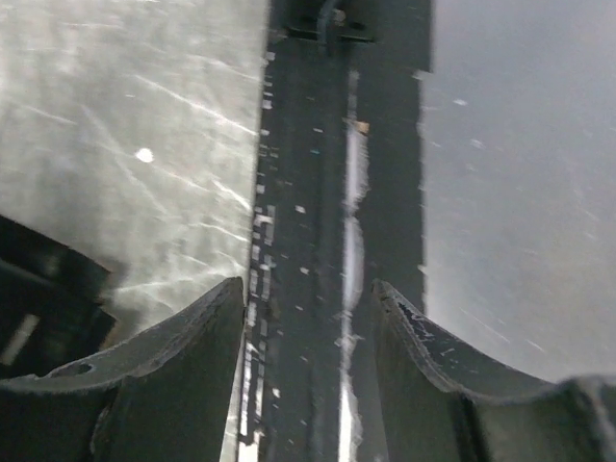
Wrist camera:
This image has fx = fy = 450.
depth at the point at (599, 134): 341 mm
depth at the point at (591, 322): 307 mm
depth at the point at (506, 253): 310 mm
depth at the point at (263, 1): 334 mm
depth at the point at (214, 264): 291 mm
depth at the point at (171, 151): 303 mm
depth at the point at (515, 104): 336 mm
